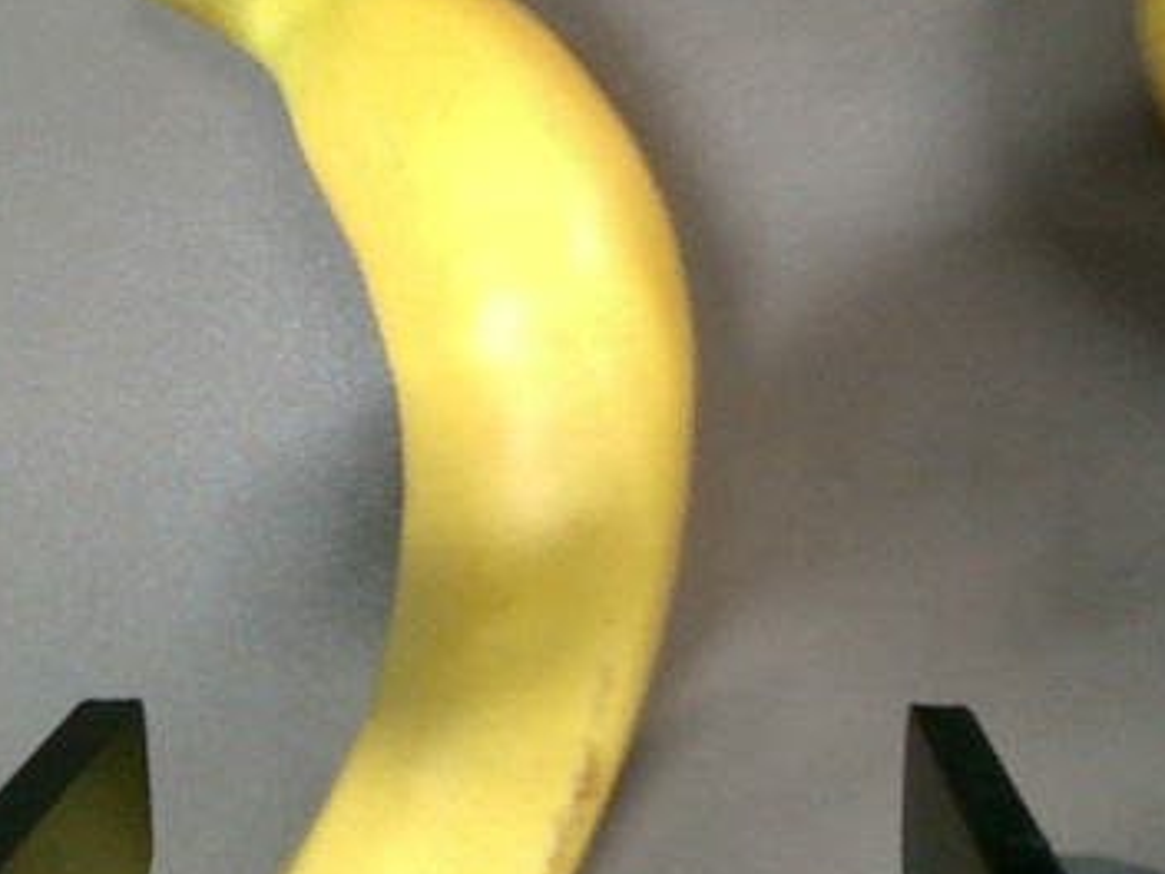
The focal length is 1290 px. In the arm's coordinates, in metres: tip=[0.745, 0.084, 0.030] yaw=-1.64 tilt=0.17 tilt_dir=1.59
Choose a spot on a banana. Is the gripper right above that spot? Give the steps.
Banana: at (501, 577)
Spot straight below the gripper: (525, 774)
Gap right in the image ≈ 0.000 m
Gap up in the image ≈ 0.029 m
Image right, in the arm's axes = (cos(yaw), sin(yaw)) = (cos(-1.64), sin(-1.64)) = (-0.069, -0.998)
Image up, in the arm's axes = (-sin(yaw), cos(yaw)) = (0.998, -0.069)
Move = gap right × image right + gap up × image up = 0.000 × (-0.069, -0.998) + 0.029 × (0.998, -0.069) = (0.029, -0.002) m
Goal = tip + move = (0.745, 0.084) + (0.029, -0.002) = (0.774, 0.082) m
Length of the move = √(0.029² + (-0.002)²) = 0.029 m
Lined up (within 0.02 m)? 0.029 ≥ 0.02, so no
